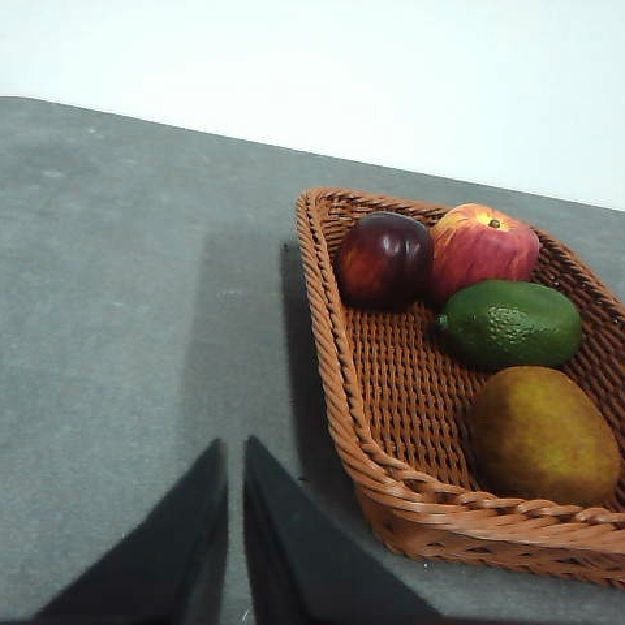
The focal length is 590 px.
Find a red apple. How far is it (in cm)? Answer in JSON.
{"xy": [482, 244], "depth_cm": 37.1}
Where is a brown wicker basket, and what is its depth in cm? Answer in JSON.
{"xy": [399, 396], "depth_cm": 32.3}
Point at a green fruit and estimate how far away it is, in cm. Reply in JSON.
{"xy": [500, 324], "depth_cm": 33.4}
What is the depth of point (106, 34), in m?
0.63
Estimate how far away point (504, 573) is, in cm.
25.1
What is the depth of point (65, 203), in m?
0.46
